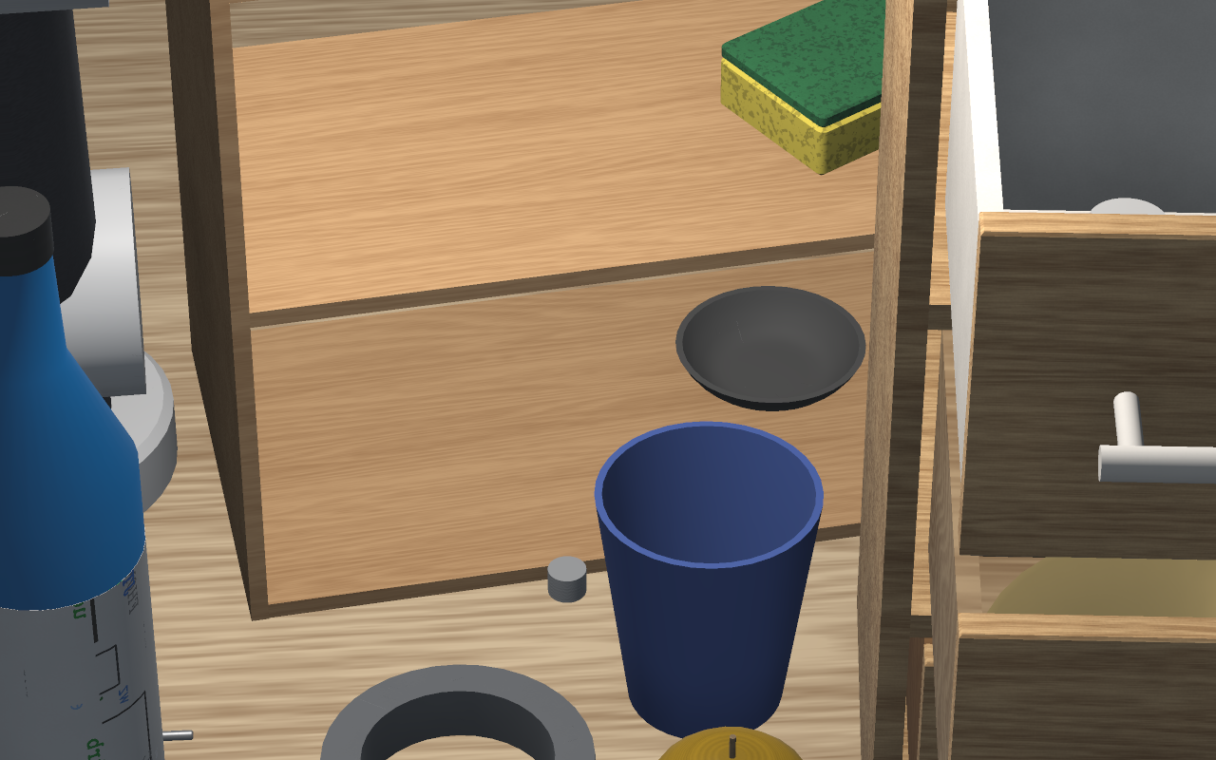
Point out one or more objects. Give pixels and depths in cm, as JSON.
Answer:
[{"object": "cap", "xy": [567, 579], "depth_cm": 177.9}]

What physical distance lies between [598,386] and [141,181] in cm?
27.0

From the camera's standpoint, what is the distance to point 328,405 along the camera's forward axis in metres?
1.877

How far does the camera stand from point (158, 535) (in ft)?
5.969

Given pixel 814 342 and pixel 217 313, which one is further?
pixel 814 342

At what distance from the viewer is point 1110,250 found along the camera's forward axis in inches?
50.49

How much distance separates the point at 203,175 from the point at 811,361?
315 millimetres

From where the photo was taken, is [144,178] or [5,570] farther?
[144,178]

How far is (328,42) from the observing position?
182.8 cm

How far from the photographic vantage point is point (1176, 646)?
53.17 inches

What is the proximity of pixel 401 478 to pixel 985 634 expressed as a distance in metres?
0.530

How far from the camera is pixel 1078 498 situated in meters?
1.342

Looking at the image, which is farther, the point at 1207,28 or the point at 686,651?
the point at 686,651

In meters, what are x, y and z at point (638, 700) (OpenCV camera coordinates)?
(0.012, 0.129, 1.724)

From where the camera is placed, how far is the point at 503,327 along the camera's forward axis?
75.61 inches

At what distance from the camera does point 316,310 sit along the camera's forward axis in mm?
1686

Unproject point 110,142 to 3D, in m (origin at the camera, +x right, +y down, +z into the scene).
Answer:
(-0.237, -0.113, 2.045)

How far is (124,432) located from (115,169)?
0.258 meters
